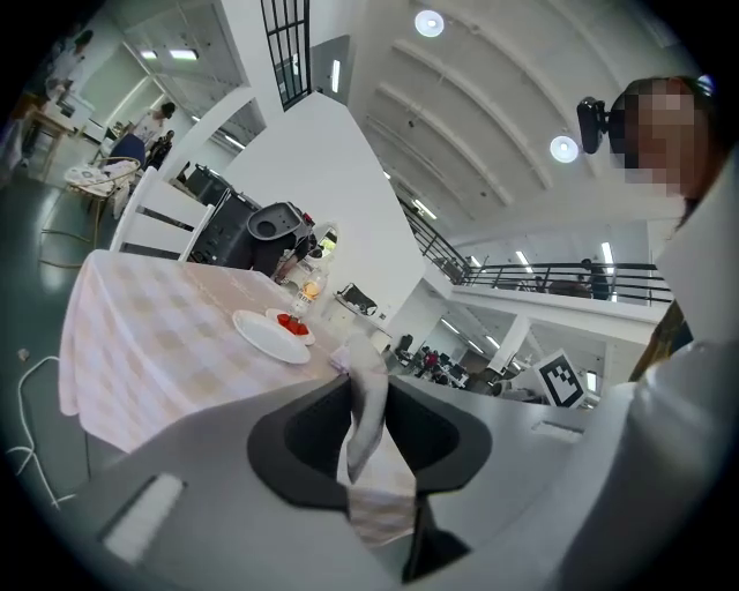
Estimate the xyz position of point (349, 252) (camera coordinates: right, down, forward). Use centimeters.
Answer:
(-30.6, -63.1, 268.4)

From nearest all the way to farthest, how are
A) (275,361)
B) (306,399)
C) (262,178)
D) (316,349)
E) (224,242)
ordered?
(306,399)
(275,361)
(316,349)
(224,242)
(262,178)

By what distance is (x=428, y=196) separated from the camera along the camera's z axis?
5.582 metres

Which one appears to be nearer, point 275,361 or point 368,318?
point 275,361

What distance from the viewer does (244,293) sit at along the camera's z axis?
0.426 metres

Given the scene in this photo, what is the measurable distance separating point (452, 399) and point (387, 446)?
0.280 metres

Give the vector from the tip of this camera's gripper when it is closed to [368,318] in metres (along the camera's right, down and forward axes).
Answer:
(-0.006, 0.316, 2.357)

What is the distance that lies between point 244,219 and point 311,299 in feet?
6.212

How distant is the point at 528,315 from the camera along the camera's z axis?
253.2cm

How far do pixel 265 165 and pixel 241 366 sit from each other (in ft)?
10.474

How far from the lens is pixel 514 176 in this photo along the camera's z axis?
3512 mm

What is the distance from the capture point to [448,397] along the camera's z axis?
71 mm

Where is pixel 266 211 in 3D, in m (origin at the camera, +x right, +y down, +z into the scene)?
(-0.917, -0.721, 1.348)

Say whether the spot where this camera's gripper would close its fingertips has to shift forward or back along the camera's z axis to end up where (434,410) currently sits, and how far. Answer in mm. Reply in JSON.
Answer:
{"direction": "back", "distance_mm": 47}

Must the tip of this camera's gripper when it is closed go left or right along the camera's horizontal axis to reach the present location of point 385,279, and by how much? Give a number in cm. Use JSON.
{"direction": "right", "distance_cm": 26.0}

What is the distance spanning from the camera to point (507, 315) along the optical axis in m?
3.110

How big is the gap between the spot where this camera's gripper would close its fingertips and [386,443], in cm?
25.5

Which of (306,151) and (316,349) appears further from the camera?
(306,151)

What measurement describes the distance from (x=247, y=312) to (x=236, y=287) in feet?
0.511

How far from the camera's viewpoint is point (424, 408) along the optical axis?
0.224 ft

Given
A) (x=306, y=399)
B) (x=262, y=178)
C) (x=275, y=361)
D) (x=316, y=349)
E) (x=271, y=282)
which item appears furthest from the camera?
(x=262, y=178)

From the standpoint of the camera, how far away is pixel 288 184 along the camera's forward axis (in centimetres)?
229.2

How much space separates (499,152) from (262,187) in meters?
5.724

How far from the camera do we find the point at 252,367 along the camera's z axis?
0.225 m

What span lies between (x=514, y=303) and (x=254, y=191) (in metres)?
5.061

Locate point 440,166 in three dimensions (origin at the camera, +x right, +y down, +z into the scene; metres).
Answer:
(2.294, -4.026, 4.642)

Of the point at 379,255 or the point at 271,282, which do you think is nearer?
the point at 271,282
